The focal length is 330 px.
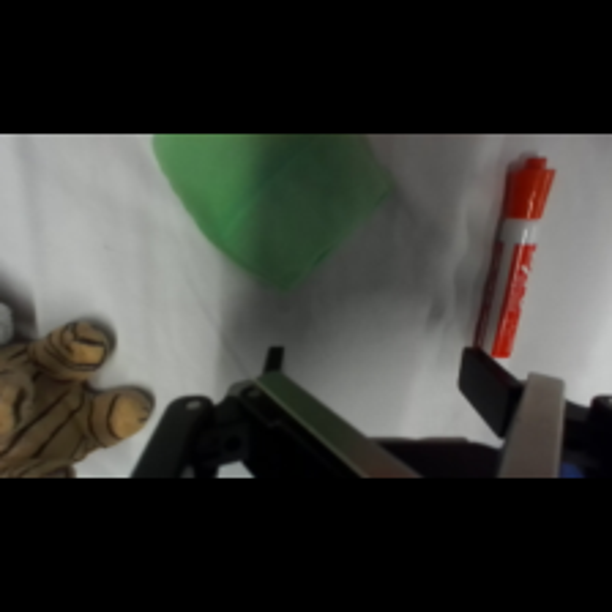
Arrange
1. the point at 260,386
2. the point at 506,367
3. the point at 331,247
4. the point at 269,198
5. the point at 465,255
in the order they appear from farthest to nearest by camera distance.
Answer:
the point at 506,367, the point at 465,255, the point at 331,247, the point at 269,198, the point at 260,386

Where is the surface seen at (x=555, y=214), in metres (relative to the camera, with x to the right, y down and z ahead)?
(0.134, -0.052, 0.178)

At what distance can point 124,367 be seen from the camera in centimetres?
20.1

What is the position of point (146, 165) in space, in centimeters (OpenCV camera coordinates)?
(-7.9, -7.2, 16.3)

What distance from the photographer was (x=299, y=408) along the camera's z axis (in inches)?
3.69

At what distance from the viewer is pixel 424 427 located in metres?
0.223

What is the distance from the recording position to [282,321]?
0.194 meters

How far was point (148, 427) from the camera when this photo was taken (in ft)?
0.712

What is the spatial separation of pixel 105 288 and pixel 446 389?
0.703 ft

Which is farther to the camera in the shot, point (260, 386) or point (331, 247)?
point (331, 247)

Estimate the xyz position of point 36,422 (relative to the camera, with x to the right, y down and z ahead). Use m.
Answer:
(-0.142, 0.059, 0.173)

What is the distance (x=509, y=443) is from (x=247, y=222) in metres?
0.111

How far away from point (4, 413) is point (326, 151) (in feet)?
0.612

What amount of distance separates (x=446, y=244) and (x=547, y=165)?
6.2cm

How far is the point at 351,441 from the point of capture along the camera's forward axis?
8.0cm

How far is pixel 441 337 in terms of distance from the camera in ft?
0.661

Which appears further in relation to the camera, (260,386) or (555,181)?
(555,181)

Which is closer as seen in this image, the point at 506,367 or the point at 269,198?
the point at 269,198

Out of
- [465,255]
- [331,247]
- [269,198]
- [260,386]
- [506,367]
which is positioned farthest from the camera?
[506,367]

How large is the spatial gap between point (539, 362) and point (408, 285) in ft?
0.336

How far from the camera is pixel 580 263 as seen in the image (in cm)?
18.8

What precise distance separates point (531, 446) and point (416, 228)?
12.7 centimetres

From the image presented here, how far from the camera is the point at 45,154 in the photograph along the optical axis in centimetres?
15.9
